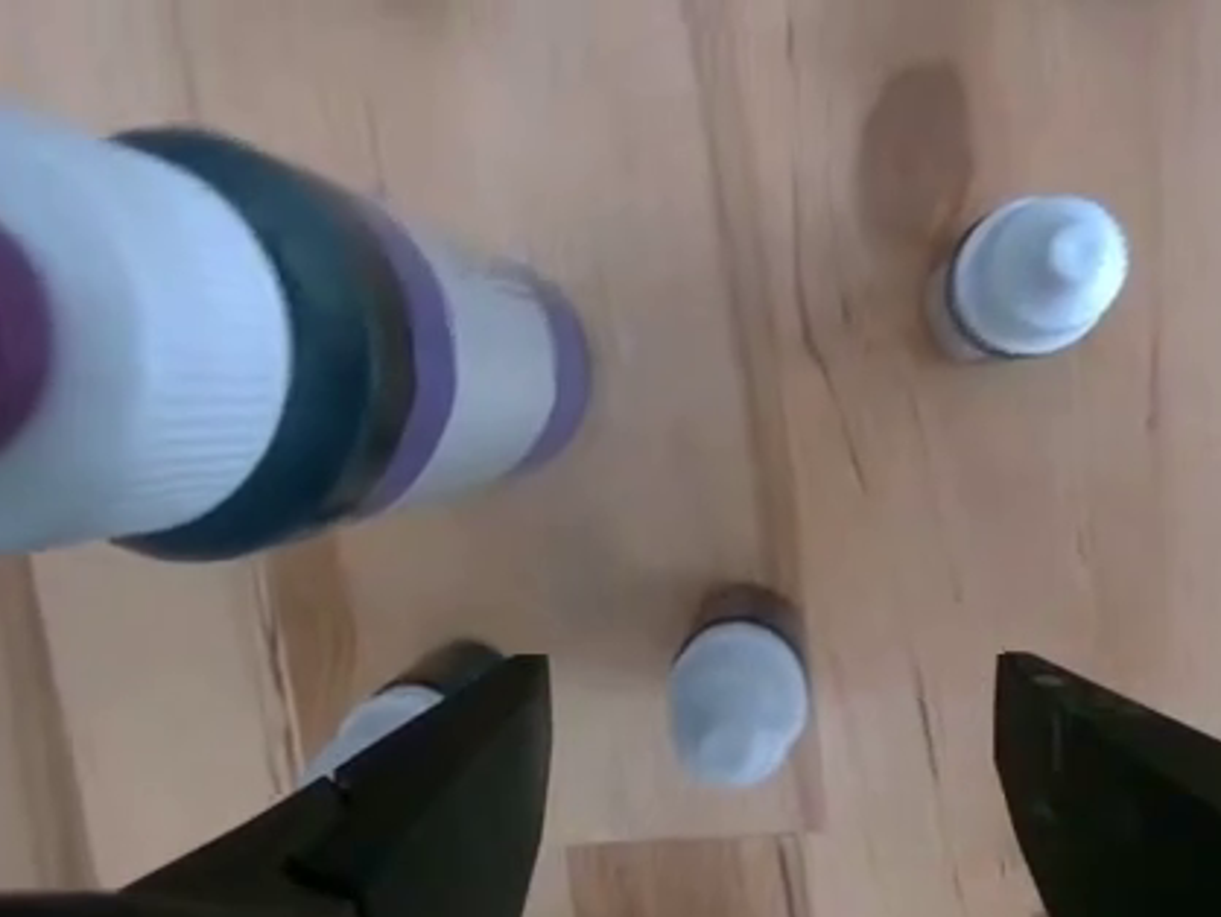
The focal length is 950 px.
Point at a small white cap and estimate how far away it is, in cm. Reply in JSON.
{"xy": [737, 696], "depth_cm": 11.7}
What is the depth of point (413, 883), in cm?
6.6
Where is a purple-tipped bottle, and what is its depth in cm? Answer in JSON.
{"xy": [153, 331], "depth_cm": 5.6}
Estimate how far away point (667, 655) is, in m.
0.152
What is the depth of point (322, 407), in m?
0.070
